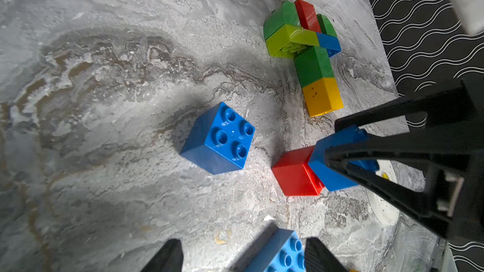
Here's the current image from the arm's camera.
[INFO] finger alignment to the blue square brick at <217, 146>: 1.7 cm left; 2.8 cm up
